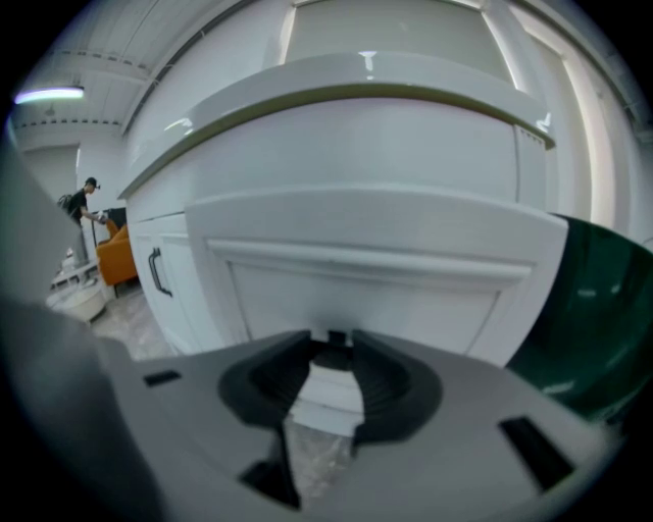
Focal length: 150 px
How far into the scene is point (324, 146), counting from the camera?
11.2 centimetres

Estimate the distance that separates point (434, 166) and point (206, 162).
24.6 centimetres

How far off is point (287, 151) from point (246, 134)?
5.9 centimetres

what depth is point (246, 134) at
12.3 centimetres

